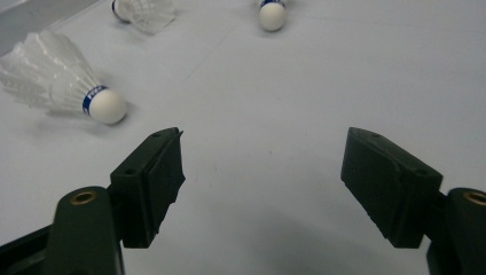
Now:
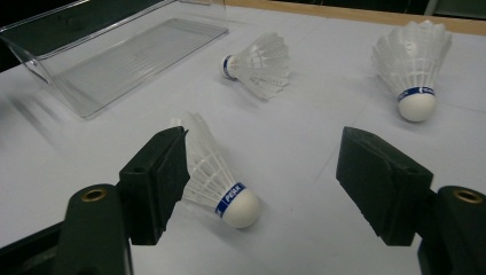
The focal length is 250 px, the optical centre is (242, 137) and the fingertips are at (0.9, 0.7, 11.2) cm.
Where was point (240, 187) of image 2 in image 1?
[102, 87]
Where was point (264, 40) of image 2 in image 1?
out of view
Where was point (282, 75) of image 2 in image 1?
[168, 11]
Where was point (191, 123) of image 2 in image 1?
[52, 39]
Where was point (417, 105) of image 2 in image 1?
[269, 14]
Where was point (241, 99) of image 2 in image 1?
[131, 37]
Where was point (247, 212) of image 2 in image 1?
[112, 109]
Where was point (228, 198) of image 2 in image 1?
[90, 96]
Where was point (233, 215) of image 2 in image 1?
[98, 112]
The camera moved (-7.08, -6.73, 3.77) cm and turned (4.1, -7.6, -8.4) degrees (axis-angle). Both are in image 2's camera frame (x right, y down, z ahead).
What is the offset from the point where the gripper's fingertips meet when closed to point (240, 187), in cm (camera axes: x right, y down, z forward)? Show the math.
In image 1: (102, 87)
Lens distortion: small
With the camera's turn undone = (102, 87) rotated by (-4.1, 7.6, 8.4) degrees = (151, 92)
Disparity in y = 92 - 187 = -95 px
Pixels from centre = 92 - 137 = -45 px
Depth = (focal length * move down - pixels from centre * move ahead) / disparity = (250 * (-6.73) - (-45) * 3.77) / (-95) = (-1682.5 - (-169.65)) / (-95) = -1512.85 / (-95) = 15.9 cm
Right of the camera = (x - centre x) * depth / focal length = (240 - 242) * 15.9 / 250 = -0.1 cm
Down from the camera = (y - centre y) * depth / focal length = (187 - 137) * 15.9 / 250 = 3.2 cm
Offset = (right, down, depth) - fingertips = (-0.1, 3.2, 15.9) - (0.9, 0.7, 11.2) = (-1.0, 2.5, 4.7) cm
Between the fingers? no
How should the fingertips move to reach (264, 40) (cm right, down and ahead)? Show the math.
In image 1: out of view, so can't triangulate
Depth ≈ 24.0 cm
Right of the camera = (x - centre x) * depth / focal length = (264 - 242) * 24.0 / 250 = 2.1 cm
Down from the camera = (y - centre y) * depth / focal length = (40 - 137) * 24.0 / 250 = -9.3 cm
Offset = (right, down, depth) - fingertips = (2.1, -9.3, 24.0) - (0.9, 0.7, 11.2) = (1.2, -10.0, 12.8) cm
Between the fingers? no
